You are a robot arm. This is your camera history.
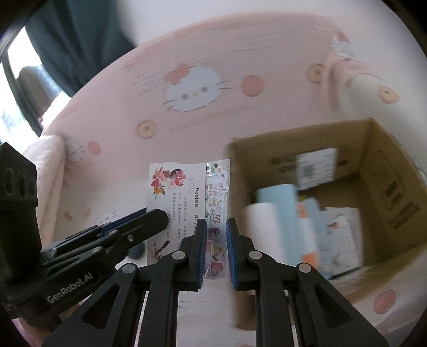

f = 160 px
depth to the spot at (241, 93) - 17.0 inches.
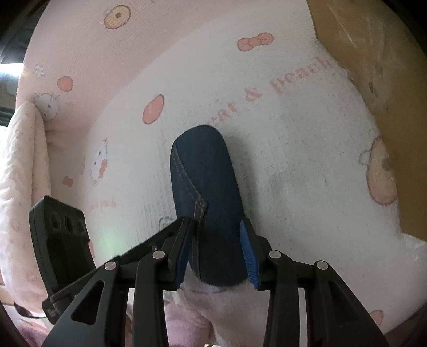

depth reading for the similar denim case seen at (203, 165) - 5.6 inches.
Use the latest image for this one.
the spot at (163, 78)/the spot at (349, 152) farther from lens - The spot at (163, 78).
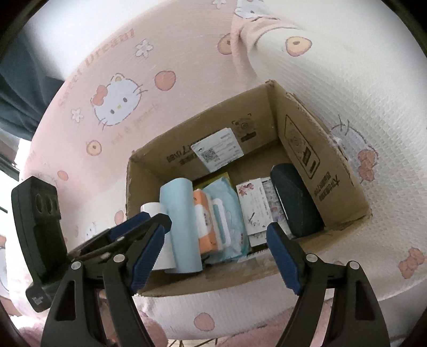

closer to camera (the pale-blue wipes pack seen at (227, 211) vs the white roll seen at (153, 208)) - The white roll.
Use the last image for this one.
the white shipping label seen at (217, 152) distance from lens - 12.3 inches.
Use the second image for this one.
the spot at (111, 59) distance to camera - 9.9 inches.
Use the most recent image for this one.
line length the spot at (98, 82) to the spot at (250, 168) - 20.6 inches.
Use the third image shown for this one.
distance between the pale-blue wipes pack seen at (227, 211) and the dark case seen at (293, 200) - 4.9 inches.
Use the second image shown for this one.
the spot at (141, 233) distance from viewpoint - 8.8 inches.
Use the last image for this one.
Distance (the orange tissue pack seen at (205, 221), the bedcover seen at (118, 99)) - 18.0 inches.
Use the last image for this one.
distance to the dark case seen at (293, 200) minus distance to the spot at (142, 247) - 7.6 inches.
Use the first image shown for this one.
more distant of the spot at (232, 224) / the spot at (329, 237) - The spot at (329, 237).
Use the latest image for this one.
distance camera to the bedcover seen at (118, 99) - 15.9 inches.
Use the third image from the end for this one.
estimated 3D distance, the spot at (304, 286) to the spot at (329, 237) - 10.8 inches.
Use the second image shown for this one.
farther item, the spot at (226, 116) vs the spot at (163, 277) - The spot at (226, 116).
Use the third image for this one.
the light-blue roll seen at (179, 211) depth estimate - 9.8 inches.
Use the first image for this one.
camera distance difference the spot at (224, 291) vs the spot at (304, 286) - 9.1 inches.
